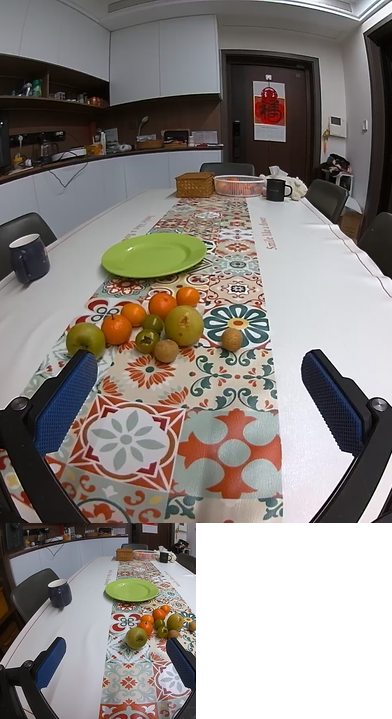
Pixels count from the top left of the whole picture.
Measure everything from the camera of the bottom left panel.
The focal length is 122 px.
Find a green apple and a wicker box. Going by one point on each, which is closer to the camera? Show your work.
Green apple: pixel (136, 637), depth: about 24.4 cm
Wicker box: pixel (124, 554), depth: about 104.2 cm
Compare the depths: 24.4 < 104.2
Closer to the camera: green apple
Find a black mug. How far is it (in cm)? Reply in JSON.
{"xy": [164, 556], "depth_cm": 99.7}
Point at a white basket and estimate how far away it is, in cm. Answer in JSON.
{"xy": [145, 554], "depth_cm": 104.6}
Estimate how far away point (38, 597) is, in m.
0.48
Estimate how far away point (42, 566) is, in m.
1.05
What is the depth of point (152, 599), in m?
0.45
